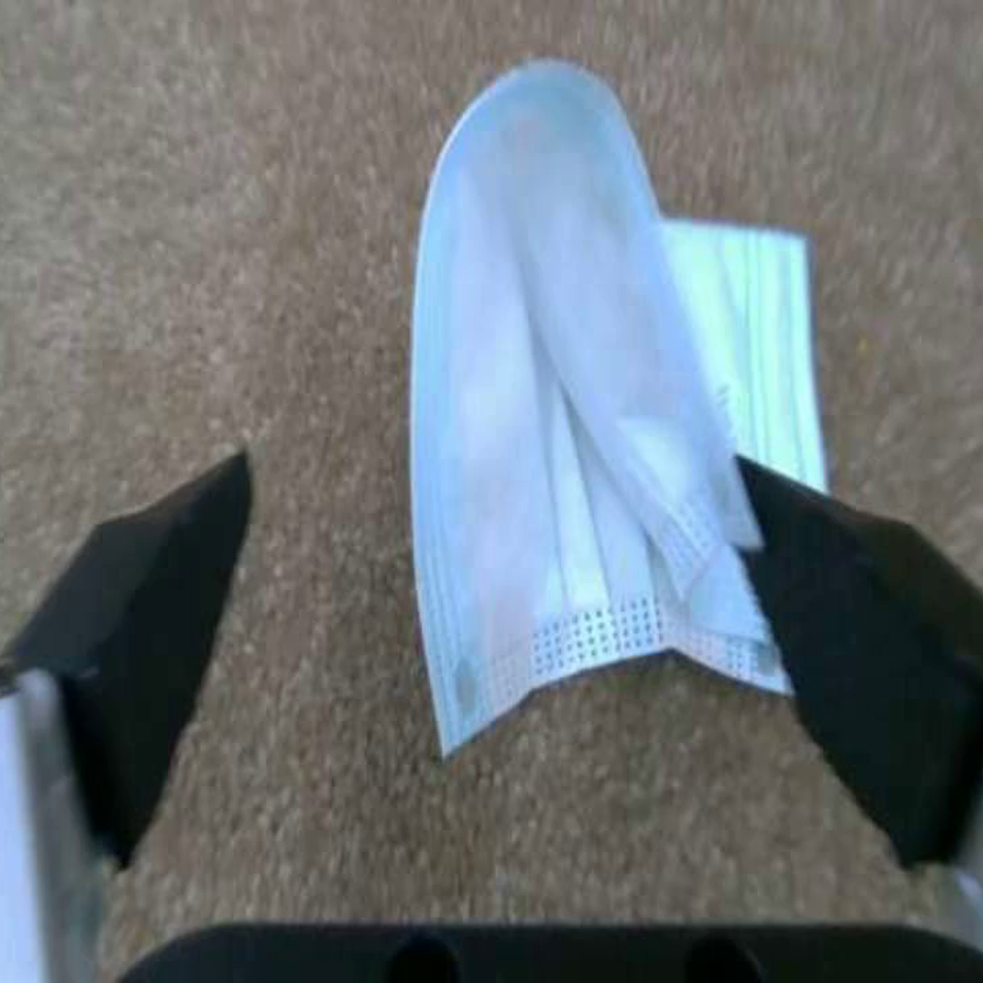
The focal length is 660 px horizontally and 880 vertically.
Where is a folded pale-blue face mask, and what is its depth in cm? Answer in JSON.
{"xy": [580, 423], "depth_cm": 15.1}
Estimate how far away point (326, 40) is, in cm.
19.3
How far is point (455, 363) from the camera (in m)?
0.153
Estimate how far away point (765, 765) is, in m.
0.129
